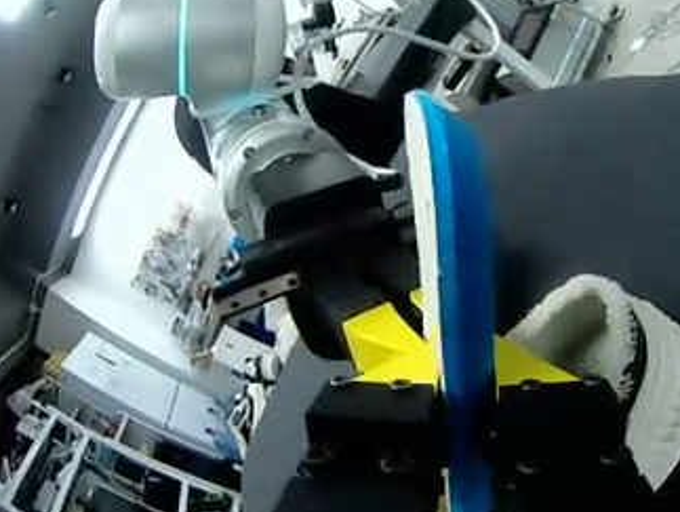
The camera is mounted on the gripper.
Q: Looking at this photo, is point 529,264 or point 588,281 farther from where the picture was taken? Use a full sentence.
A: Between point 529,264 and point 588,281, the more distant from the lens is point 529,264.
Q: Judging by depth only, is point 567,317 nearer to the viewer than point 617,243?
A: yes
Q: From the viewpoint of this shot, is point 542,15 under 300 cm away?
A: yes
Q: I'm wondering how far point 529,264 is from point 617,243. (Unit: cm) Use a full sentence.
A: From point 617,243 to point 529,264 it is 6.8 cm.
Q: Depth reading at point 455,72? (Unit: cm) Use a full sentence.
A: Point 455,72 sits 209.2 cm from the camera.
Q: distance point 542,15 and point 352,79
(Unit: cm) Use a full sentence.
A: The straight-line distance between point 542,15 and point 352,79 is 89.2 cm.
